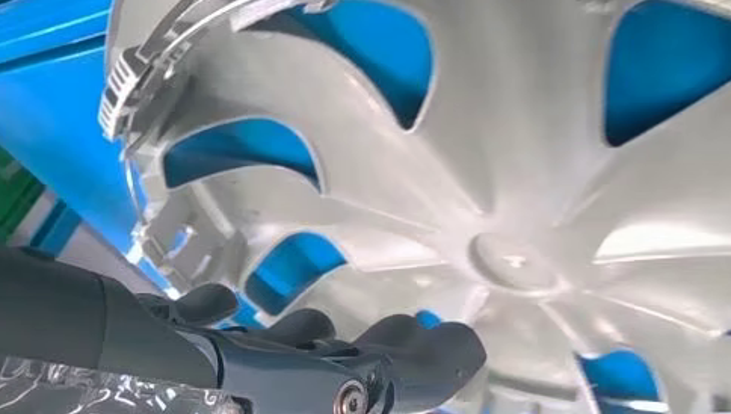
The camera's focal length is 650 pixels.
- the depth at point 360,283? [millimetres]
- Around 357 millimetres.
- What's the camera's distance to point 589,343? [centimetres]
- I'd estimate 32.7 centimetres.
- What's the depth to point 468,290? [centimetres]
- About 32.1 centimetres.
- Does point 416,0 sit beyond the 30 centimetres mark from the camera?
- Nope
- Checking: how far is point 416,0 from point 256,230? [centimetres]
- Close to 18.2 centimetres.
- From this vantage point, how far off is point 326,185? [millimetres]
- It's 283 millimetres away.
